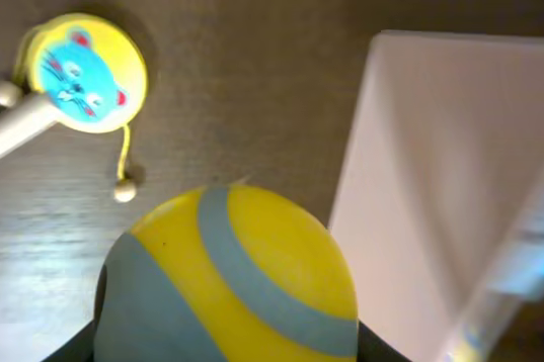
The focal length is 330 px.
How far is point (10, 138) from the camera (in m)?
0.154
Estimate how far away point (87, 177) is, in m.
0.180
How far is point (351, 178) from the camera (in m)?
0.173
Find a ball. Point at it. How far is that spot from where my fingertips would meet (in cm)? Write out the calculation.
Where the fingertips would meet: at (224, 298), depth: about 9.5 cm
Ball: at (228, 289), depth: about 5.8 cm
Ahead = object depth - fingertip depth = 5.8 - 9.5 = -3.7 cm
Right of the fingertips: about 0.1 cm
Down from the fingertips: about -1.5 cm
Distance = sqrt(ahead^2 + right^2 + down^2) = sqrt((-3.7)^2 + 0.1^2 + (-1.5)^2) = 4.0 cm
